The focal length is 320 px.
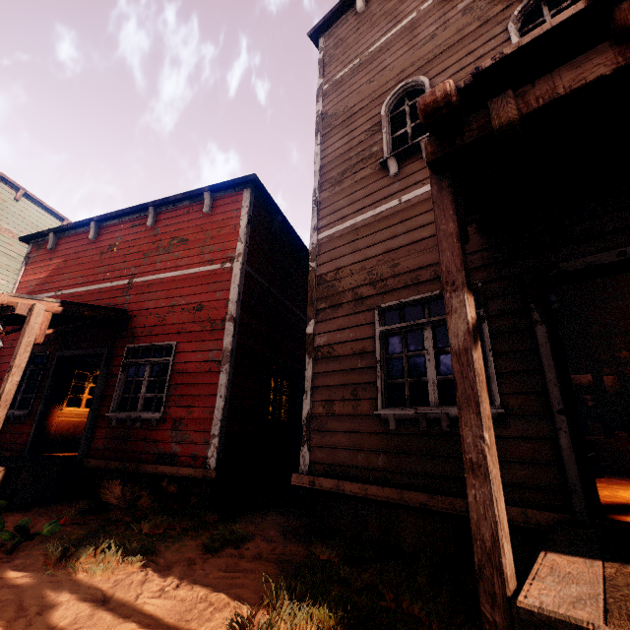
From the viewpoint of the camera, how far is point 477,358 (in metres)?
1.86

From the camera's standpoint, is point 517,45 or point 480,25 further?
point 480,25

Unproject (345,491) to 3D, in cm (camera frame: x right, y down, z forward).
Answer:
(38, 224, 400)

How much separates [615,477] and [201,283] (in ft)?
29.4

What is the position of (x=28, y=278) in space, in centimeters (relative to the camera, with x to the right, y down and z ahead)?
(-862, -111, 946)

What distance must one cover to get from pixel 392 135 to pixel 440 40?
64.1 inches

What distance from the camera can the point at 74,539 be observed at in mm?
3916

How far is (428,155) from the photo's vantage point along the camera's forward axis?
220 cm

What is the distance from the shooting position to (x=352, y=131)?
614 centimetres

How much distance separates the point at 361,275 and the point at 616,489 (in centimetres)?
473

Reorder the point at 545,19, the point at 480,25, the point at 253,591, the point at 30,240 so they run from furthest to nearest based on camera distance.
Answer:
the point at 30,240
the point at 480,25
the point at 545,19
the point at 253,591

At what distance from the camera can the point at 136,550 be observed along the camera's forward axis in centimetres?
346

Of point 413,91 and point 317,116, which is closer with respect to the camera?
point 413,91

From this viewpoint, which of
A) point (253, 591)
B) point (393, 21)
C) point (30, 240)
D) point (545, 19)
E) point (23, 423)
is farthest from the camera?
point (30, 240)

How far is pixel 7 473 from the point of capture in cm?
511

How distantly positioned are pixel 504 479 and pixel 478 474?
1.88 metres

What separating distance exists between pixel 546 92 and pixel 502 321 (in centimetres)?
229

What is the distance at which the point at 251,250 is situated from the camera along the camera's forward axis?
7.21 metres

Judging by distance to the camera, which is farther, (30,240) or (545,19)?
(30,240)

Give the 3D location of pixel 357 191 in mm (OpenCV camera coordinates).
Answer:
(757, -2185, 5570)

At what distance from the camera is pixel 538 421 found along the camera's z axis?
3.03 m

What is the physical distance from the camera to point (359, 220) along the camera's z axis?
17.4 feet

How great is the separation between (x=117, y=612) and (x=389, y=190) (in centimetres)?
575
